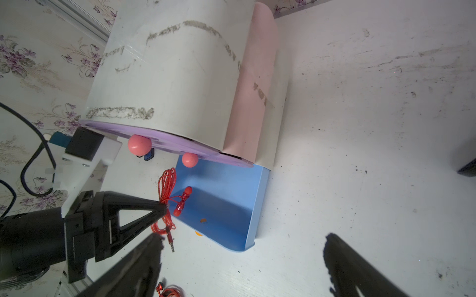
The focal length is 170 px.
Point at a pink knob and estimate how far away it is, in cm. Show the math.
Position in the image: (139, 143)
Endpoints: (128, 142), (150, 149)
Size in pixels = sqrt((150 - 128)**2 + (149 - 142)**2) = 23 px
True size ~ 2.4 cm
Distance = focal length * true size / size in pixels = 170 * 2.4 / 23 = 17.7 cm
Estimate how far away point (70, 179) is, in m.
0.205
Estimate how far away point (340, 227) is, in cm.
23.7
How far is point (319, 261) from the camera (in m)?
0.238
